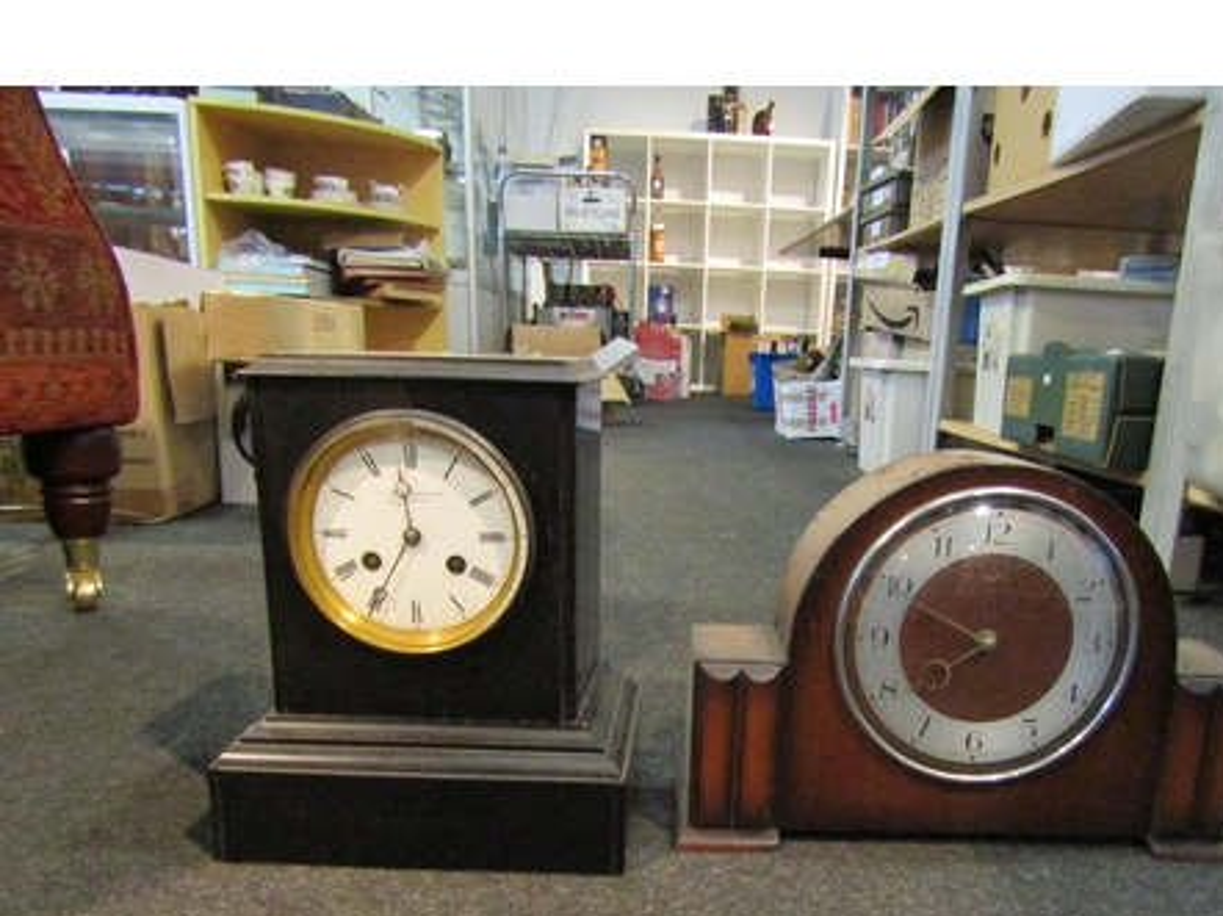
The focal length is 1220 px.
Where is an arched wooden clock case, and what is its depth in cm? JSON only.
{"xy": [967, 679], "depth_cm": 69.4}
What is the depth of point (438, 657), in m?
0.690
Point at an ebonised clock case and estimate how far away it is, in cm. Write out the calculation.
Location: (446, 709)
Endpoints: (424, 864), (452, 361)
Size in pixels = √((452 − 424)² + (864 − 361)²) = 504 px
Real size ≈ 28.3 cm
Depth = focal length × real size / size in pixels = 1220 × 28.3 / 504 = 68.5 cm
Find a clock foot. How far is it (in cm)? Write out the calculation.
Location: (430, 795)
Endpoints: (214, 801), (623, 790)
Size in pixels = √((623 − 214)² + (801 − 790)²) = 409 px
Real size ≈ 22.9 cm
Depth = focal length × real size / size in pixels = 1220 × 22.9 / 409 = 68.3 cm
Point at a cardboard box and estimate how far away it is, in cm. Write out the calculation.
Location: (170, 419)
Endpoints: (164, 518), (175, 305)
Size in pixels = √((175 − 164)² + (518 − 305)²) = 213 px
Real size ≈ 27.3 cm
Depth = focal length × real size / size in pixels = 1220 × 27.3 / 213 = 156.4 cm
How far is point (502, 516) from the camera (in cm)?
67.2
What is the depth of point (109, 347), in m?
0.998
